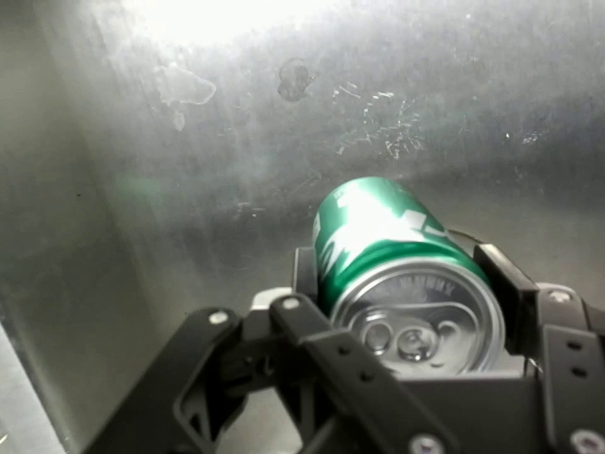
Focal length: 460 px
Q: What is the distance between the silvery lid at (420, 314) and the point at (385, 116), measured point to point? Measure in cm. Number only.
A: 16.1
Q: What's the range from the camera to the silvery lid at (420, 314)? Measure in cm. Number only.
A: 13.8
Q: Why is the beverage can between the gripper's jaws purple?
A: It is green, not purple.
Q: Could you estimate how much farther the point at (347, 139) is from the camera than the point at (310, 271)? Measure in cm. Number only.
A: 12.5
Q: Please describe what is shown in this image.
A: A black robotic gripper is positioned around a green beverage can lying on its side on a scuffed metal surface.
